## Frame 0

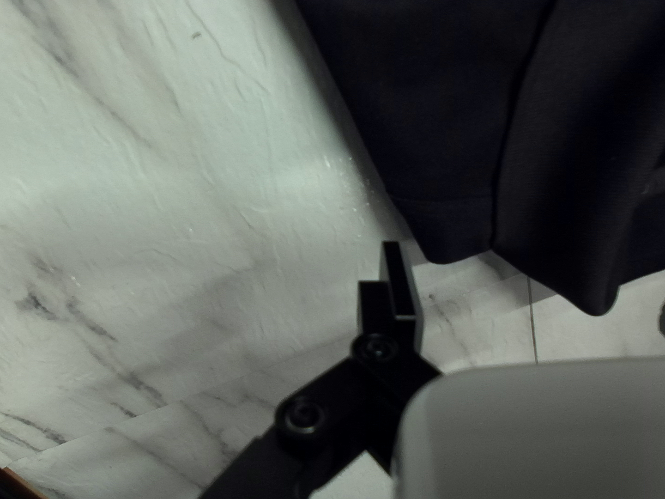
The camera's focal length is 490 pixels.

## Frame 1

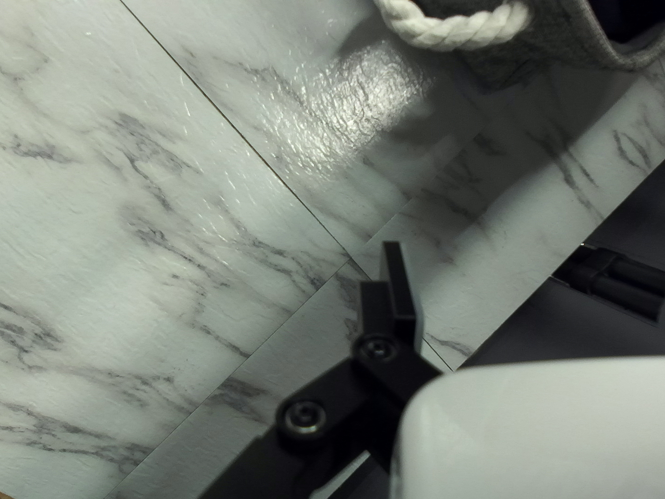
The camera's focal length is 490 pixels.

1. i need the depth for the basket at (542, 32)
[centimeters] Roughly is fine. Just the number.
25
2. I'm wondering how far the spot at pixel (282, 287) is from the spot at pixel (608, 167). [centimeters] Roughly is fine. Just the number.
30
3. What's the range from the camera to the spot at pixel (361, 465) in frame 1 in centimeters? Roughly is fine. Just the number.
43
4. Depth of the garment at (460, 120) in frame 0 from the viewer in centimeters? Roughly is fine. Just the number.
17
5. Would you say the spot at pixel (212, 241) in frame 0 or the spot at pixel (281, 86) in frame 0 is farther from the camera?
spot at pixel (212, 241) in frame 0
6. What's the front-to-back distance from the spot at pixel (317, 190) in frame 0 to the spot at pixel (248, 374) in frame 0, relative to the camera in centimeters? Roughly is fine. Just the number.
5
